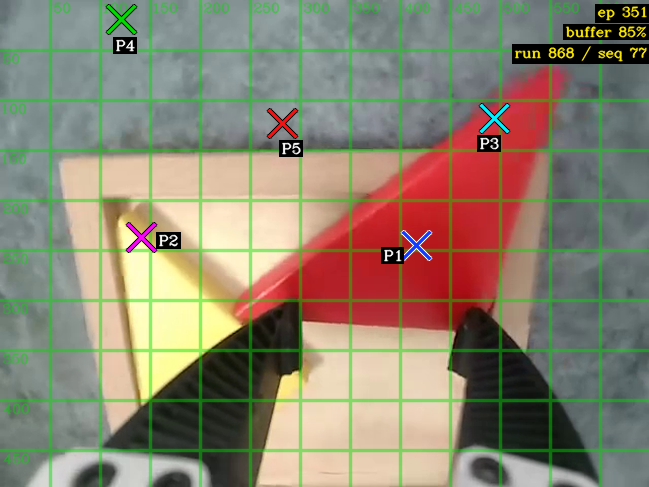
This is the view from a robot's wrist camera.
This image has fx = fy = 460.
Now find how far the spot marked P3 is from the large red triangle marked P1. 35 millimetres
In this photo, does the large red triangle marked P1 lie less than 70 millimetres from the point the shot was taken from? Nope
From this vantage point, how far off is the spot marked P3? 106 millimetres
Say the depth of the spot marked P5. 122 millimetres
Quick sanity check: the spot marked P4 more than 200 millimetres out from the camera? Nope
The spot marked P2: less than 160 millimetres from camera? Yep
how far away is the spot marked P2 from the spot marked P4 56 millimetres
